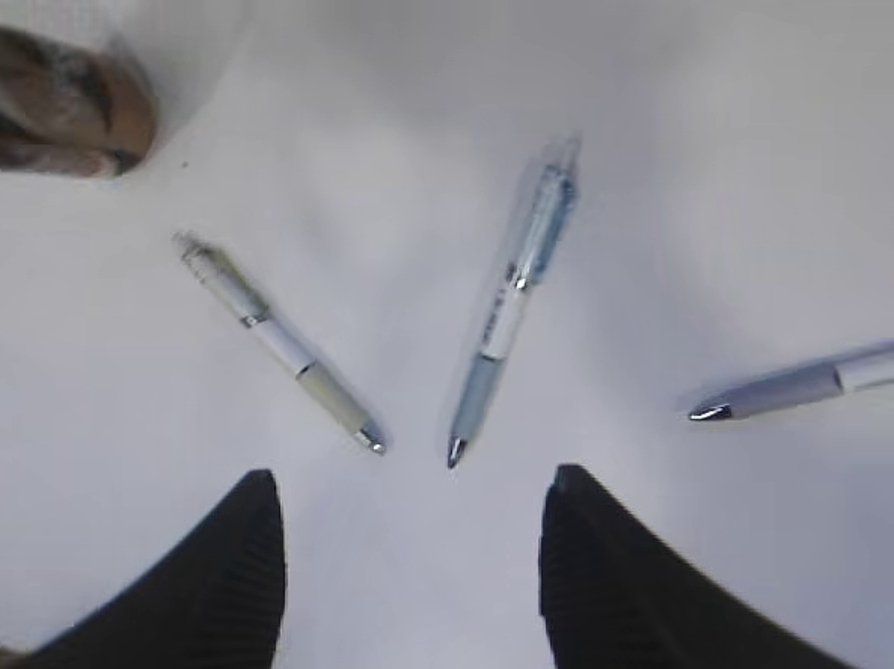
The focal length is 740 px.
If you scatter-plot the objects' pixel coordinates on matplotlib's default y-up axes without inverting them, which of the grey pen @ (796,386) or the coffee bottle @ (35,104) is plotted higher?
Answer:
the grey pen
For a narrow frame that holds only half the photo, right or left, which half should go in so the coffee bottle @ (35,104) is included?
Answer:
left
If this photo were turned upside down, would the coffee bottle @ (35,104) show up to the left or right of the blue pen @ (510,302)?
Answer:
right
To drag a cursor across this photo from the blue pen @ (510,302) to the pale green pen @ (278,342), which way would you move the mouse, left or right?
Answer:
left
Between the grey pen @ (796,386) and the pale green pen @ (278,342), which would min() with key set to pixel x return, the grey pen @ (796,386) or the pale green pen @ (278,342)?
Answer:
the pale green pen
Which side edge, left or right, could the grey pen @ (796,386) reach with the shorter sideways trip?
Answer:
right
